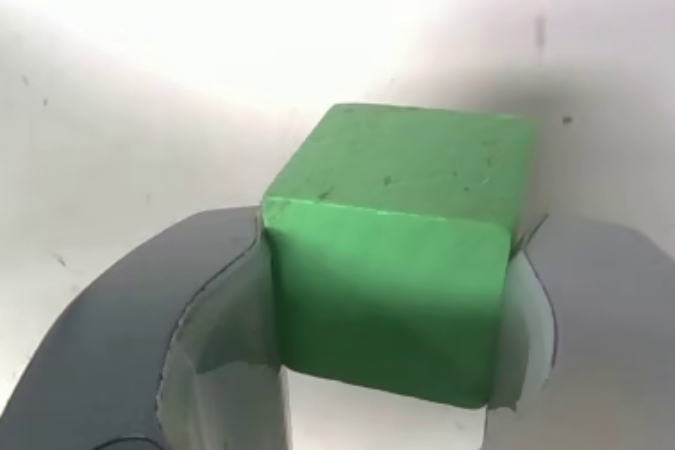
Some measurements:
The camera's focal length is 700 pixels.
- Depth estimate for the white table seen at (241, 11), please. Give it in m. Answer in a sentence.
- The distance between the lens and the white table seen at (241, 11) is 0.247 meters.
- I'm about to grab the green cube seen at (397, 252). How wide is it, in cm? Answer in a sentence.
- The green cube seen at (397, 252) is roughly 3.8 centimeters across.
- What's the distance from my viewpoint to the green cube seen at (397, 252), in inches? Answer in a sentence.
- The green cube seen at (397, 252) sits 4.2 inches from the camera.
